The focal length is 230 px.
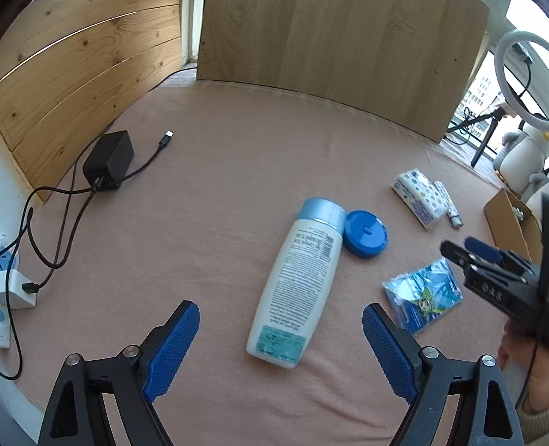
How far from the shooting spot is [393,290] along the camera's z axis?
185mm

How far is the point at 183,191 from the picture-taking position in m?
0.225

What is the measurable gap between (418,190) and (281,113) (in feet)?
0.766

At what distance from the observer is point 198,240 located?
0.196m

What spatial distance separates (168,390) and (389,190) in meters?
0.318

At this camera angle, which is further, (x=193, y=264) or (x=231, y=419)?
(x=193, y=264)

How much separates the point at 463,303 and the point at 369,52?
43.7 centimetres

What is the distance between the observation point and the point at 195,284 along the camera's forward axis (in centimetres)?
17.3

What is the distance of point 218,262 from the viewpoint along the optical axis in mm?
187

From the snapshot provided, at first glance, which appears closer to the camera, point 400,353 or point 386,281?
point 400,353

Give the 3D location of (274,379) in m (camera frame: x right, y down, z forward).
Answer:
(-0.001, 0.113, 0.139)

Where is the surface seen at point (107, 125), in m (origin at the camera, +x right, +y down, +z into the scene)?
(-0.274, -0.165, 0.280)

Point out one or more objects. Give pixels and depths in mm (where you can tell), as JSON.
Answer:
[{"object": "tripod", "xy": [534, 78]}, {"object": "round blue lid", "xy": [365, 234], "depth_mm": 209}, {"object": "pale blue cap", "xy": [323, 213], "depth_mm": 195}, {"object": "pinkish-brown cloth", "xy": [243, 164], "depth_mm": 257}, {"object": "black power adapter", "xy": [108, 160], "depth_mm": 185}]

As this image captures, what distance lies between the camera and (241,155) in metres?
0.266

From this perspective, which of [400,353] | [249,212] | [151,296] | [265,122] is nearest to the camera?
[400,353]

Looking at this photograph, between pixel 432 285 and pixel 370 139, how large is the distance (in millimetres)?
250

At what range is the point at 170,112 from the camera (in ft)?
1.027

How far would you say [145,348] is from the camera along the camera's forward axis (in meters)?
0.067
